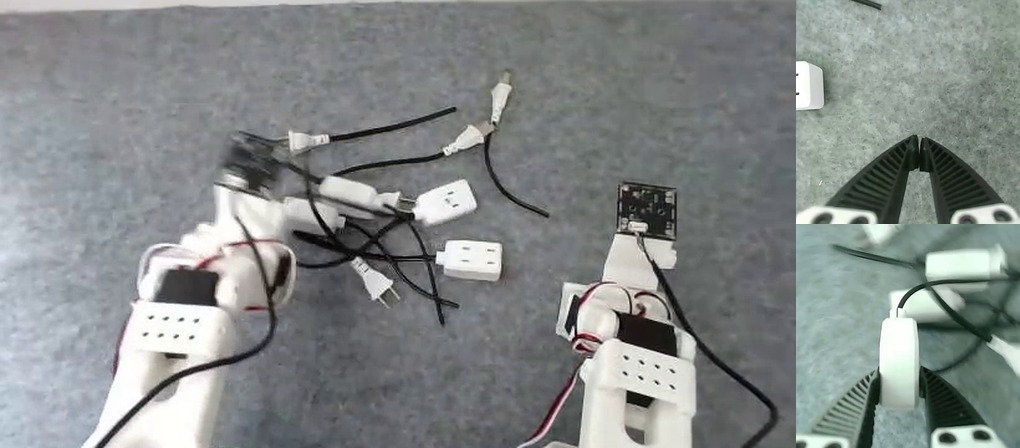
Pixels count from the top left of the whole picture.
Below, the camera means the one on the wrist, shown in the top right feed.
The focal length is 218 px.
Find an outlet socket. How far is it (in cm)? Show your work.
Location: (799, 86)
Edge pixels: (798, 61), (801, 110)
Size in pixels = √((801 − 798)² + (110 − 61)²) = 49 px
Physical size ≈ 3.0 cm
Distance = focal length × physical size / size in pixels = 218 × 3.0 / 49 = 13.3 cm
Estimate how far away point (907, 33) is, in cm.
16.0
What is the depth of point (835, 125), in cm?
15.6
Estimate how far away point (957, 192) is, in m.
0.087
